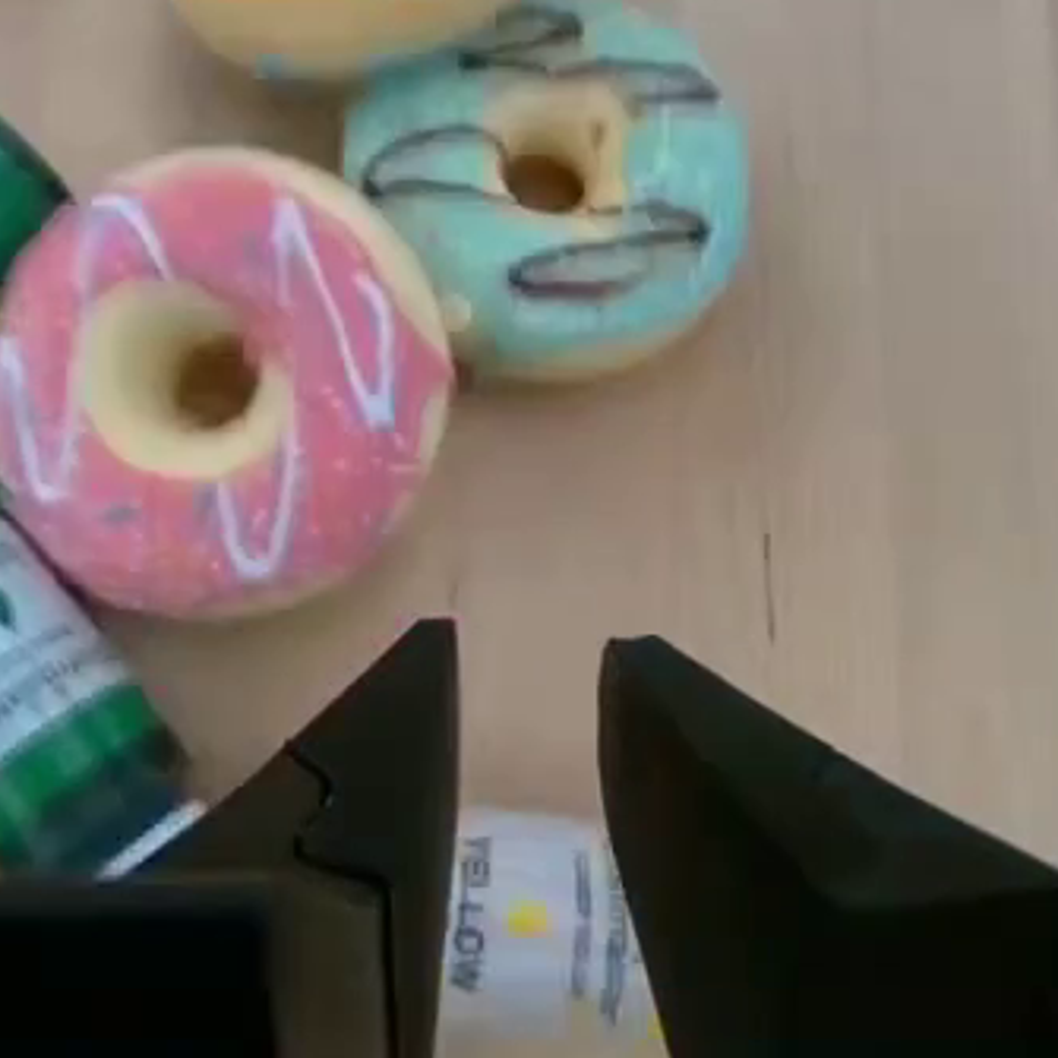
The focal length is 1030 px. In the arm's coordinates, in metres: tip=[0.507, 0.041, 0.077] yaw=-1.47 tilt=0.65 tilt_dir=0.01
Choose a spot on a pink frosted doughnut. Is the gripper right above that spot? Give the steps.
Pink frosted doughnut: at (213, 380)
Where the gripper would land: (465, 723)
Offset right in the image ≈ -0.047 m
Offset up in the image ≈ 0.058 m
Image right, in the arm's axes = (cos(yaw), sin(yaw)) = (cos(-1.47), sin(-1.47)) = (0.101, -0.995)
Image up, in the arm's axes = (-sin(yaw), cos(yaw)) = (0.995, 0.101)
Move = offset right × image right + offset up × image up = -0.047 × (0.101, -0.995) + 0.058 × (0.995, 0.101) = (0.053, 0.053) m
Goal = tip + move = (0.507, 0.041) + (0.053, 0.053) = (0.560, 0.094) m
Distance to move = √(0.053² + 0.053²) = 0.075 m
Lined up (within 0.02 m)? 0.075 ≥ 0.02, so no
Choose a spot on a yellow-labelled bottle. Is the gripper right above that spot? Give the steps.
Yellow-labelled bottle: at (522, 895)
Where the gripper would land: (465, 723)
Offset right in the image ≈ 0.005 m
Offset up in the image ≈ -0.028 m
Image right, in the arm's axes = (cos(yaw), sin(yaw)) = (cos(-1.47), sin(-1.47)) = (0.101, -0.995)
Image up, in the arm's axes = (-sin(yaw), cos(yaw)) = (0.995, 0.101)
Move = offset right × image right + offset up × image up = 0.005 × (0.101, -0.995) + (-0.028) × (0.995, 0.101) = (-0.027, -0.008) m
Goal = tip + move = (0.507, 0.041) + (-0.027, -0.008) = (0.480, 0.033) m
Distance to move = √((-0.027)² + (-0.008)²) = 0.028 m
Lined up (within 0.02 m)? 0.028 ≥ 0.02, so no
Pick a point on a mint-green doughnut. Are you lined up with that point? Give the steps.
Mint-green doughnut: at (544, 184)
Where the gripper would land: (465, 723)
Offset right in the image ≈ 0.016 m
Offset up in the image ≈ 0.108 m
Image right, in the arm's axes = (cos(yaw), sin(yaw)) = (cos(-1.47), sin(-1.47)) = (0.101, -0.995)
Image up, in the arm's axes = (-sin(yaw), cos(yaw)) = (0.995, 0.101)
Move = offset right × image right + offset up × image up = 0.016 × (0.101, -0.995) + 0.108 × (0.995, 0.101) = (0.109, -0.005) m
Goal = tip + move = (0.507, 0.041) + (0.109, -0.005) = (0.616, 0.036) m
Distance to move = √(0.109² + (-0.005)²) = 0.109 m
Lined up (within 0.02 m)? 0.109 ≥ 0.02, so no
